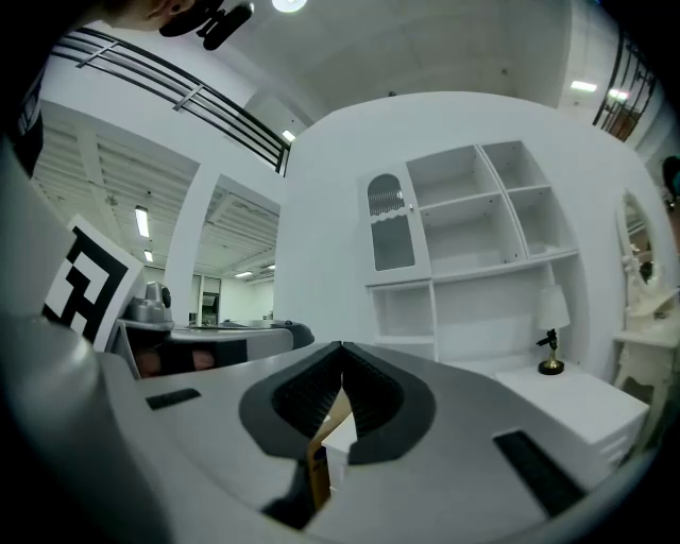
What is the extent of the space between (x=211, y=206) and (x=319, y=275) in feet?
6.750

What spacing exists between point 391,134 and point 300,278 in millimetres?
1511

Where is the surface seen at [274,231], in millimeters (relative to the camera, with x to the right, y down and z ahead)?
(-1260, -706, 2855)

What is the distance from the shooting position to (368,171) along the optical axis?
118.1 centimetres

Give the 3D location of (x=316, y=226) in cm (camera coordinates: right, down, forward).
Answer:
(-22.7, -37.2, 139.5)

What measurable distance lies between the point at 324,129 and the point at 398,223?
199.1cm

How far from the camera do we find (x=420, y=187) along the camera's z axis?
0.909 metres

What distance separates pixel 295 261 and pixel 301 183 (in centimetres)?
94.0

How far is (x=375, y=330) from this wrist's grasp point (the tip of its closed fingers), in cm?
70.7

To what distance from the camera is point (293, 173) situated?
1.842m

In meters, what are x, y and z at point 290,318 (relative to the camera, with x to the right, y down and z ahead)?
(-0.460, 0.449, 1.379)

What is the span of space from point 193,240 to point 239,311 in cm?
641.4

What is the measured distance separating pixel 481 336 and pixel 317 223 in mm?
1419

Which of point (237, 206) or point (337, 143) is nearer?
point (337, 143)

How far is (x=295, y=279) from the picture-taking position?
4.671ft

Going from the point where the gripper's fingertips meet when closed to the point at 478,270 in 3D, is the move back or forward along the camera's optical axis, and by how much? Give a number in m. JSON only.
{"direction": "forward", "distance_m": 0.409}

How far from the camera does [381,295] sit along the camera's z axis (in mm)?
870

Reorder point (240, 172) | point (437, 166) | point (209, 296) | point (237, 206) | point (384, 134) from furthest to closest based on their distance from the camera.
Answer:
point (209, 296) → point (237, 206) → point (240, 172) → point (384, 134) → point (437, 166)

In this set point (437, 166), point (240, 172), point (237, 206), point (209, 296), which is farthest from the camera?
point (209, 296)

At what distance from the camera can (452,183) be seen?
80.2 cm

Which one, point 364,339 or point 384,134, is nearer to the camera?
point 364,339

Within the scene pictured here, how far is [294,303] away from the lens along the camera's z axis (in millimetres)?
1378

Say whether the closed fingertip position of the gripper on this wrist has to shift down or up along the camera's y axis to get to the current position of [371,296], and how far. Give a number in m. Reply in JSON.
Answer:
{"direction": "down", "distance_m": 0.080}

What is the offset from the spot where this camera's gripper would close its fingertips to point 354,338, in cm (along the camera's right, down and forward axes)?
(9.1, 41.0, 90.4)

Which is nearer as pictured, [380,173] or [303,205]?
[380,173]

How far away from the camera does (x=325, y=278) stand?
123.1 centimetres

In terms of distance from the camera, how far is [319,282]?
125.9 centimetres
